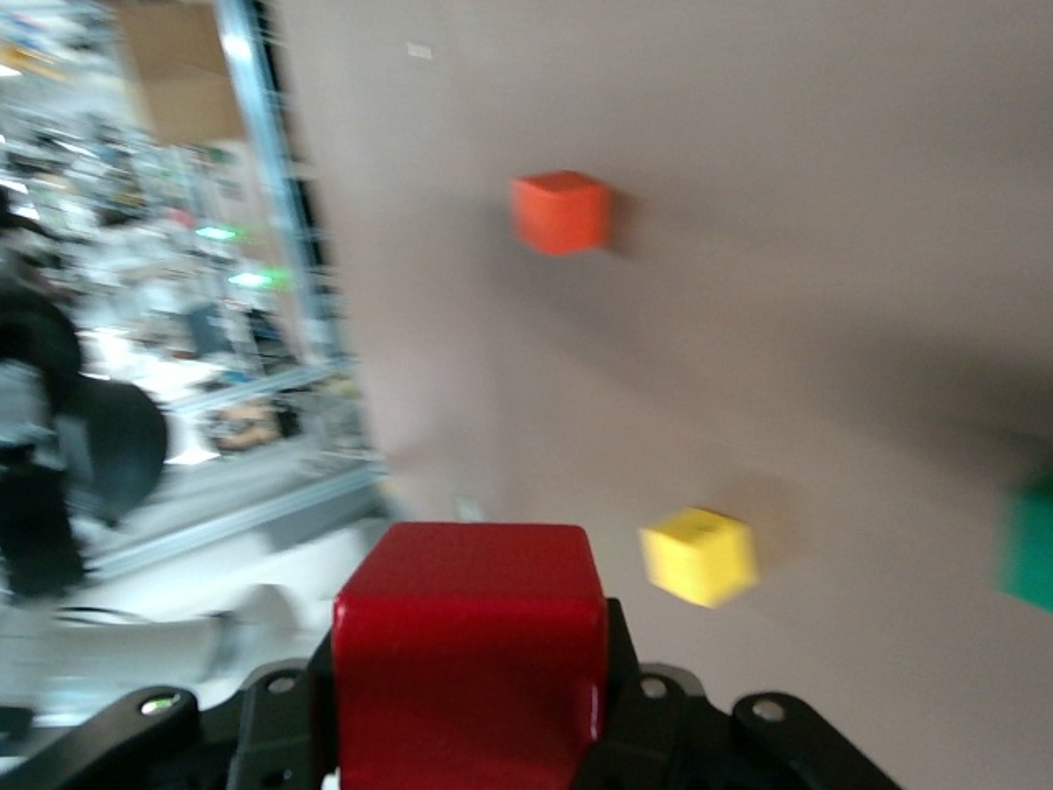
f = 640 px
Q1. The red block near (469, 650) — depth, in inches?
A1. 4.6 inches.

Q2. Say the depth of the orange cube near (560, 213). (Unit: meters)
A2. 0.476 meters.

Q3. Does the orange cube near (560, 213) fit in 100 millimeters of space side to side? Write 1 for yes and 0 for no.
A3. 1

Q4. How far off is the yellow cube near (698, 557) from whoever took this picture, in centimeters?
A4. 44.8 centimeters.

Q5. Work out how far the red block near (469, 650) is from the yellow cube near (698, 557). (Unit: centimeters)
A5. 36.1 centimeters.

